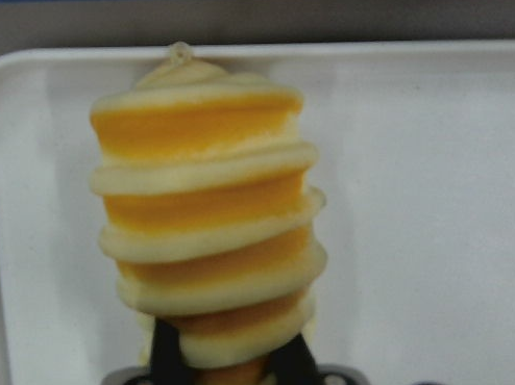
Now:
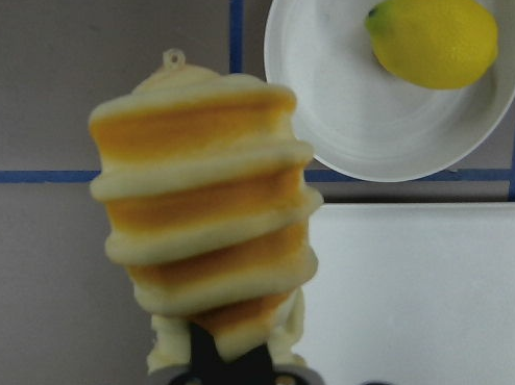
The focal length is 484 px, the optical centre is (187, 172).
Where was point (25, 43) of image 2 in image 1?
out of view
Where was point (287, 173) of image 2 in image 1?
moved
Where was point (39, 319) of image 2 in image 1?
out of view
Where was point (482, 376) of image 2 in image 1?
out of view
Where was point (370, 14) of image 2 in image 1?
out of view
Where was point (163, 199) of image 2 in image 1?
moved
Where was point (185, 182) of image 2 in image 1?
moved
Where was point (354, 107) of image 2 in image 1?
out of view
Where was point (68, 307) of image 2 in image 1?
out of view
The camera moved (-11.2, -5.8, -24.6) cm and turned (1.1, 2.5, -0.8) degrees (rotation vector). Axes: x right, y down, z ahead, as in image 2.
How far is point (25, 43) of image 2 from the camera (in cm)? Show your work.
Same point in image 1: out of view, so can't triangulate
Estimated depth ≈ 36.1 cm
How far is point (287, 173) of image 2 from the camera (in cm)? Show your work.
Same point in image 1: it moved, so can't triangulate
Estimated depth ≈ 12.8 cm
